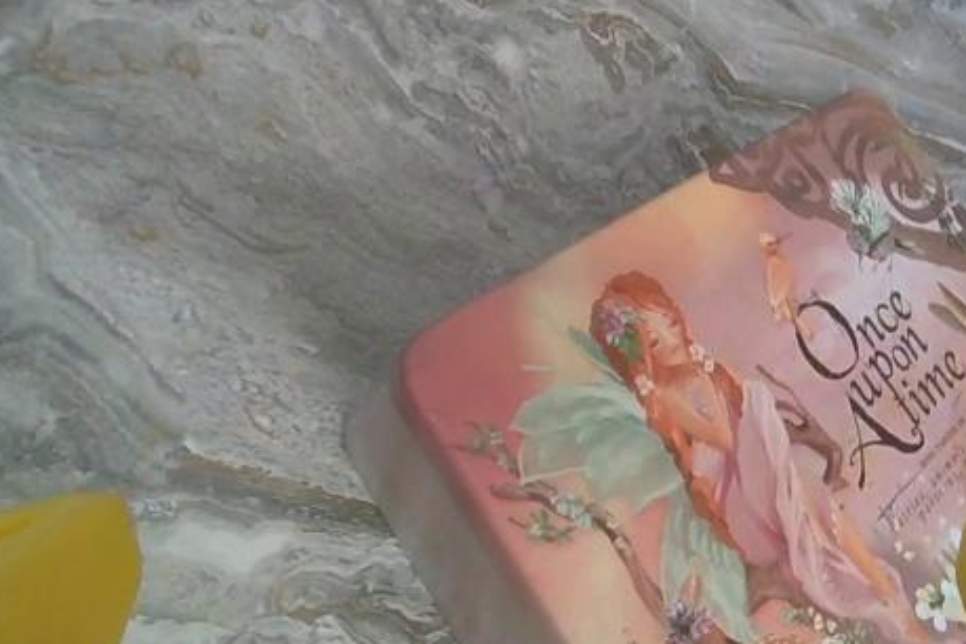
Input: What is the distance that the fingertips are from the pink box near (676, 472)?
Output: approximately 0.156 m
